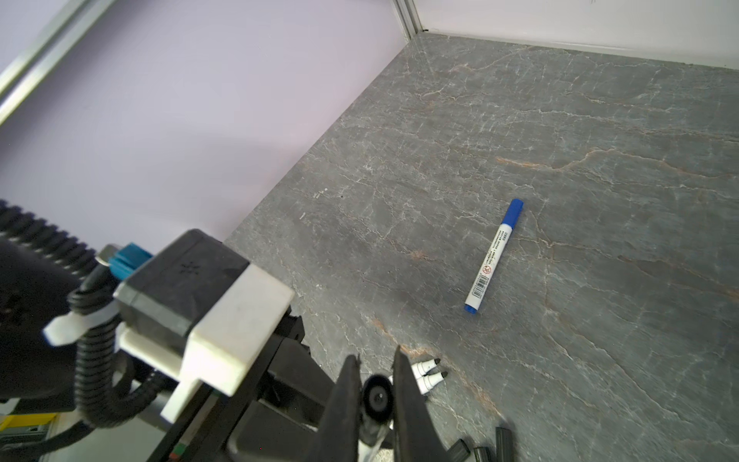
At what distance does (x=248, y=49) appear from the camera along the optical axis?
1.678 ft

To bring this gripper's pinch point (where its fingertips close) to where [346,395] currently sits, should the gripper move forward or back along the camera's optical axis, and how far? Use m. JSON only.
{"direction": "back", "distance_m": 0.022}

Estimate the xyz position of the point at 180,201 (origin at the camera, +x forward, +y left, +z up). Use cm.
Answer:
(58.3, 43.6, 4.5)

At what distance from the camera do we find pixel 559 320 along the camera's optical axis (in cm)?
24.8

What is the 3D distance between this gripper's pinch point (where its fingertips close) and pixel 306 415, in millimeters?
82

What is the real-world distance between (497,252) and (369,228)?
19.6cm

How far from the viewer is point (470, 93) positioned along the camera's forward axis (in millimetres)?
446

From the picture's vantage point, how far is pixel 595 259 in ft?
0.84

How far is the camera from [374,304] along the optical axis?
1.160ft

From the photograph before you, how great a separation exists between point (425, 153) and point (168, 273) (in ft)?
1.32

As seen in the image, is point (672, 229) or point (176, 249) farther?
point (672, 229)

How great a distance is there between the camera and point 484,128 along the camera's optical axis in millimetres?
396

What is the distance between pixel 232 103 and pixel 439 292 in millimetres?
537

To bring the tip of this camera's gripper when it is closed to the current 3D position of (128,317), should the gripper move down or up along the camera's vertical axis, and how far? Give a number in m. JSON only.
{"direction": "up", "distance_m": 0.022}

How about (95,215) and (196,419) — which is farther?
(95,215)

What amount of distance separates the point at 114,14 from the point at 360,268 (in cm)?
54.1

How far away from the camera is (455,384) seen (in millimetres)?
266

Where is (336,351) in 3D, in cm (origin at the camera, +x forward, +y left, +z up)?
(35.0, 5.0, -16.3)

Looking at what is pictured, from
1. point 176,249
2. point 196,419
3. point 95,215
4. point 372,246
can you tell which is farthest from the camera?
point 95,215

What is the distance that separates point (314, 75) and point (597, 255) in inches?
23.57

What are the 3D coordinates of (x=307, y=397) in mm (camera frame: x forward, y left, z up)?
(138, 35, -87)

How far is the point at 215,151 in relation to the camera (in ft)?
1.86

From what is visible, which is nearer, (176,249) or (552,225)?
(176,249)

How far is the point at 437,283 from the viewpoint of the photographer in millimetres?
323

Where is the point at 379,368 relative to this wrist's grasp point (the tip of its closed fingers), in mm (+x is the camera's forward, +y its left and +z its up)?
(217, -7, -114)

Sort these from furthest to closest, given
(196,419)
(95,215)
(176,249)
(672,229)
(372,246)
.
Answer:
1. (95,215)
2. (372,246)
3. (672,229)
4. (196,419)
5. (176,249)

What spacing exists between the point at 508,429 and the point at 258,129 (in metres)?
0.64
